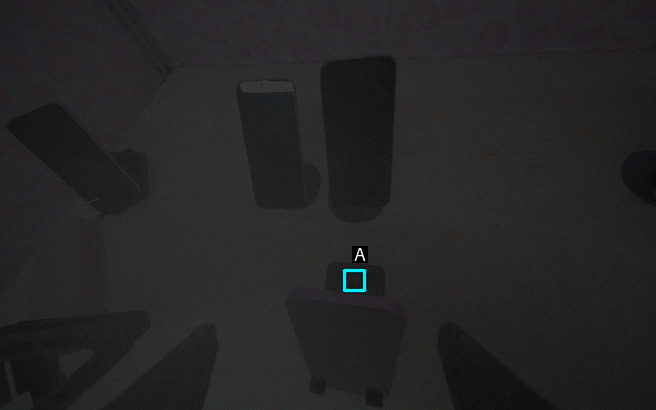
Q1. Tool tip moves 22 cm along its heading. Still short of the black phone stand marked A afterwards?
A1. Nope.

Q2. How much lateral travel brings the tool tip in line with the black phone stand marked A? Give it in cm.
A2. 3.3 cm to the right.

